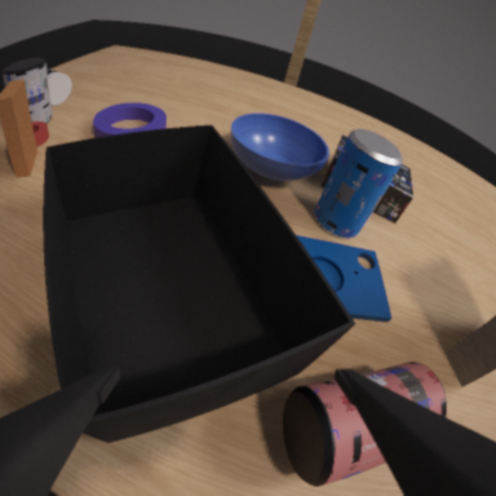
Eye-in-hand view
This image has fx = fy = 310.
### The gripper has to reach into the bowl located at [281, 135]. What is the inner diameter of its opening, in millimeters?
131

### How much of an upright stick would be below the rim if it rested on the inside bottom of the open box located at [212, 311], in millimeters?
94

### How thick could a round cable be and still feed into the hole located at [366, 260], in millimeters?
24

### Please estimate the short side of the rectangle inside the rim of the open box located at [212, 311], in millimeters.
158

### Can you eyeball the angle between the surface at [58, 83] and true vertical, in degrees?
0

